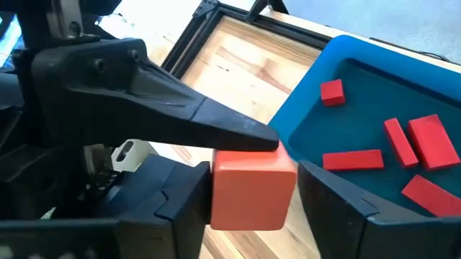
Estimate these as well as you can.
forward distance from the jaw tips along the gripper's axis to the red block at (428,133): 17 centimetres
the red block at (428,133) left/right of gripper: right
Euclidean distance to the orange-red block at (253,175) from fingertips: 2 centimetres
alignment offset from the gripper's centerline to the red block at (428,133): right by 22 centimetres / down by 5 centimetres
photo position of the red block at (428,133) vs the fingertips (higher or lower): higher
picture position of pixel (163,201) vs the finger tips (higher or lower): lower
